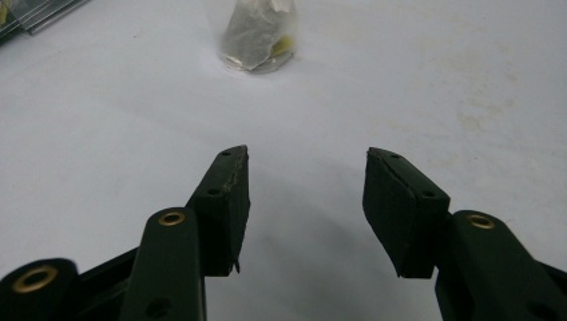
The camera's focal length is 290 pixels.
(1) Which has the lower depth value, the spot at pixel (215,226) or the cup @ (258,34)?
Solution: The spot at pixel (215,226).
(2) Which has the lower depth value, the spot at pixel (171,123) or the spot at pixel (306,54)?
Solution: The spot at pixel (171,123).
(3) Which has the lower depth value, the spot at pixel (408,173) or the spot at pixel (146,117)?
Solution: The spot at pixel (408,173).
(4) Which has the lower depth value, the spot at pixel (454,308) or the spot at pixel (337,260)?
Solution: The spot at pixel (454,308).
(5) Between the spot at pixel (454,308) and the cup @ (258,34), how far is it?
Solution: Approx. 0.150 m.
